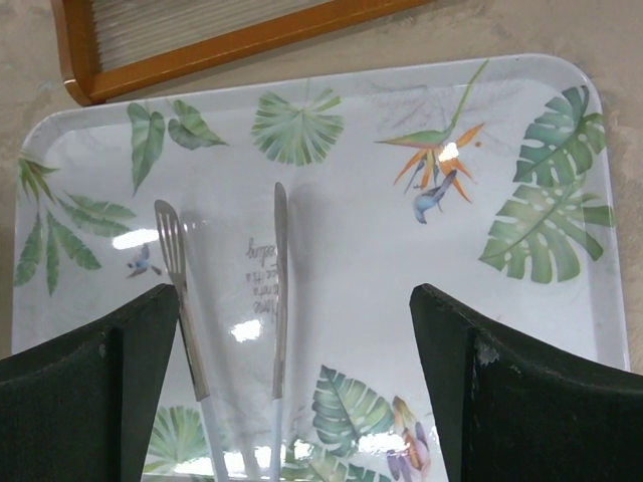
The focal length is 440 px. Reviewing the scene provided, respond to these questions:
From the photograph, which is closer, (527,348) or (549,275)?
(527,348)

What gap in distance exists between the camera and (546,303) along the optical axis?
0.982 feet

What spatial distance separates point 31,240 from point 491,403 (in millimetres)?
390

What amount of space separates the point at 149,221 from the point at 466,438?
0.303 meters

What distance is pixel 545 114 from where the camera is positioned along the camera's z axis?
0.313 meters

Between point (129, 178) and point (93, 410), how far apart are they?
30.0 cm

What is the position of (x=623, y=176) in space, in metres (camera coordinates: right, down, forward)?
(0.206, -0.044, 0.305)

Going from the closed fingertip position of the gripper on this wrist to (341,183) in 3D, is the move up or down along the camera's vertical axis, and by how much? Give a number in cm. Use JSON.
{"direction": "up", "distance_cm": 6.1}

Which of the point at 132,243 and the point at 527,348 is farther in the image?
the point at 132,243

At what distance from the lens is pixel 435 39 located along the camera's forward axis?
0.332m

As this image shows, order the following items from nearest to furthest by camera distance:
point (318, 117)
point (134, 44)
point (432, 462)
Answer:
point (432, 462) < point (318, 117) < point (134, 44)

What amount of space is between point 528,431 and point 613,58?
332 mm

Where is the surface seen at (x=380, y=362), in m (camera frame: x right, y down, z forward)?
(0.041, 0.085, 0.307)

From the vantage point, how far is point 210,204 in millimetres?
337

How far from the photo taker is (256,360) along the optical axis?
31.9 centimetres

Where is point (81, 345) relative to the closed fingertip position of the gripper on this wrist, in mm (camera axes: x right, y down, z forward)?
(-40, 4, -62)

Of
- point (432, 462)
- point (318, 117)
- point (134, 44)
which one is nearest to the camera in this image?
point (432, 462)

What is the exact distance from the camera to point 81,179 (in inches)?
14.04

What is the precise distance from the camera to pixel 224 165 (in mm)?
339

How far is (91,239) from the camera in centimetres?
34.9

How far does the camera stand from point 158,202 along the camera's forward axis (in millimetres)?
344

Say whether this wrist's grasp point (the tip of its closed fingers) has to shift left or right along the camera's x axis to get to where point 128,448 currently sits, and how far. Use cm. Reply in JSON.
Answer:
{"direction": "left", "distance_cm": 3.8}

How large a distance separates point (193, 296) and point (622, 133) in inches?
12.95

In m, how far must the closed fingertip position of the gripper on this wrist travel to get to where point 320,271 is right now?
0.172

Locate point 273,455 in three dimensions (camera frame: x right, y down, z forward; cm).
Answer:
(-3.5, 15.6, 31.1)

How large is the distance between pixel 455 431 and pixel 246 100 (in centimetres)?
29.5
